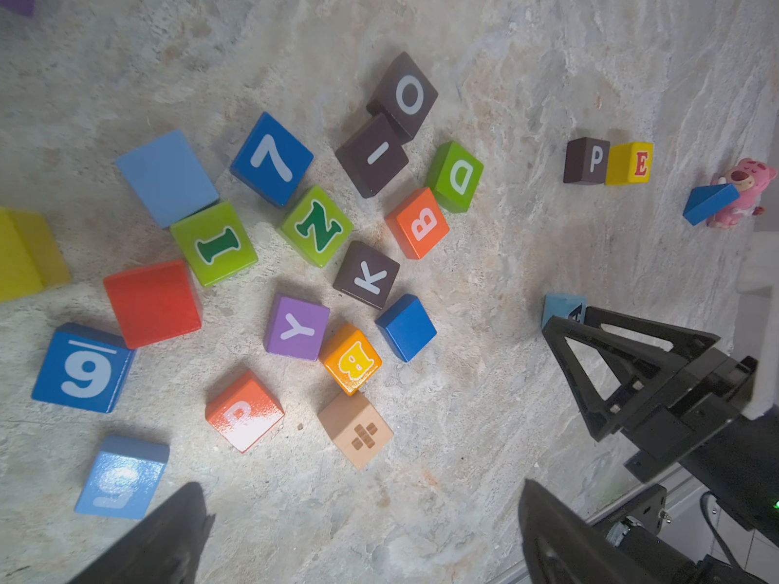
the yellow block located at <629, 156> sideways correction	right by 21.3 centimetres
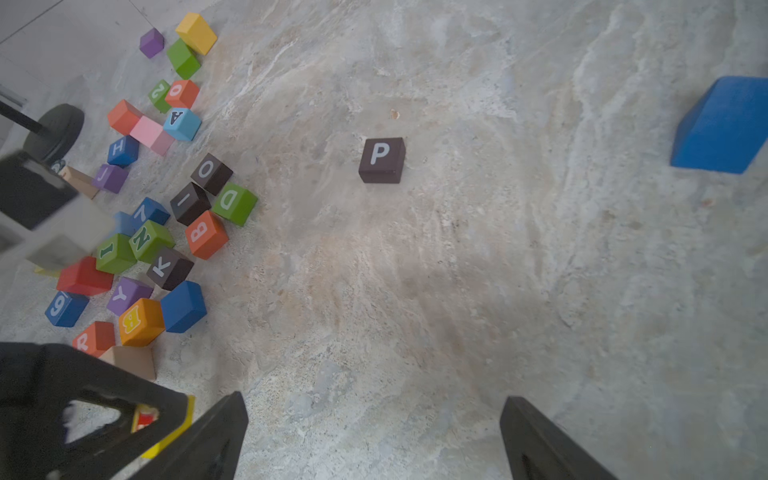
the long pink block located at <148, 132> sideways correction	left by 28.2 centimetres
